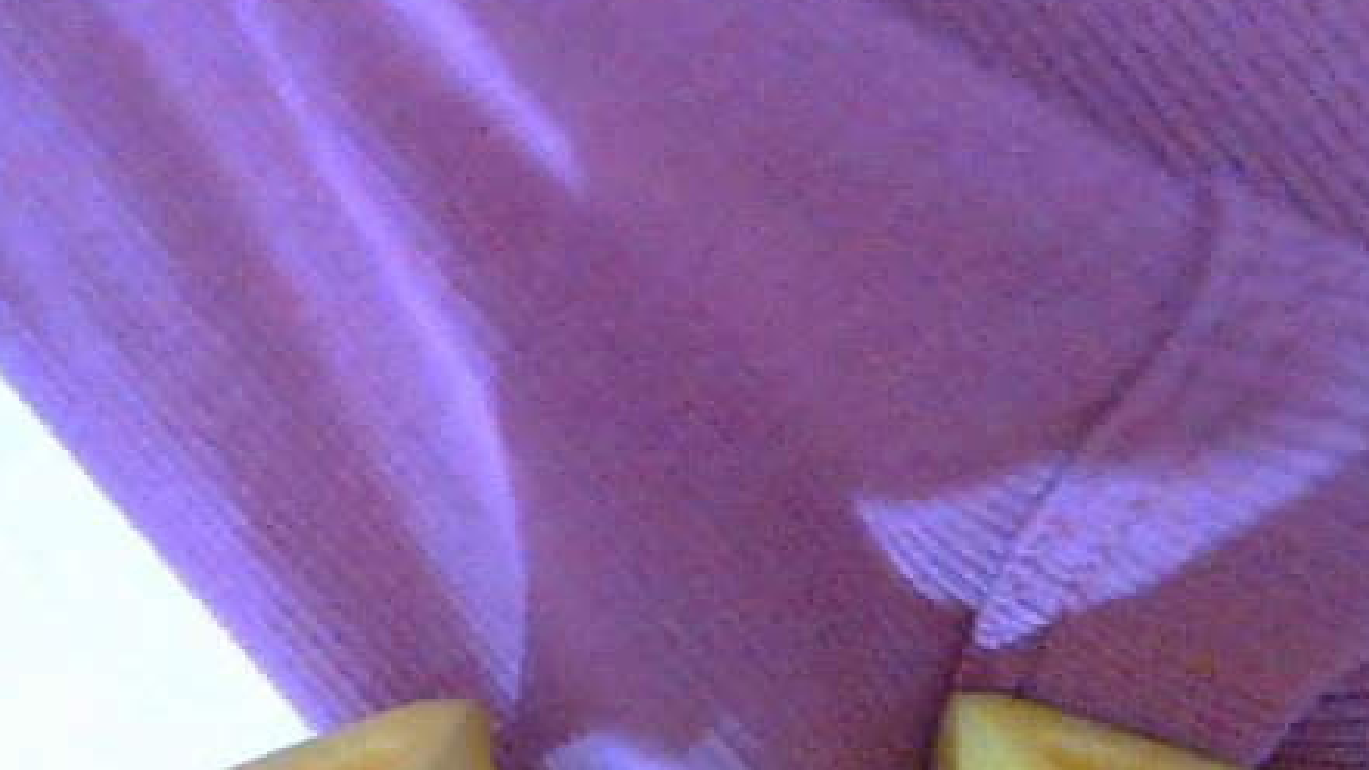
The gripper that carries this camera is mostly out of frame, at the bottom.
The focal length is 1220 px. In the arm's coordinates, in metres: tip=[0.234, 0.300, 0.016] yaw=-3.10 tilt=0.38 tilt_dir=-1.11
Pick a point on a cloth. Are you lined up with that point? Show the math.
Cloth: at (737, 159)
Where the gripper would land: (719, 765)
Offset right in the picture ≈ 0.002 m
Offset up in the picture ≈ 0.046 m
Picture right, in the arm's axes = (cos(yaw), sin(yaw)) = (cos(-3.10), sin(-3.10)) = (-0.999, -0.042)
Picture up, in the arm's axes = (-sin(yaw), cos(yaw)) = (0.042, -0.999)
Move = offset right × picture right + offset up × picture up = 0.002 × (-0.999, -0.042) + 0.046 × (0.042, -0.999) = (0.000, -0.046) m
Target = tip + move = (0.234, 0.300) + (0.000, -0.046) = (0.234, 0.254) m
Length of the move = √(0.000² + (-0.046)²) = 0.046 m
Lined up (within 0.02 m)? 0.046 ≥ 0.02, so no
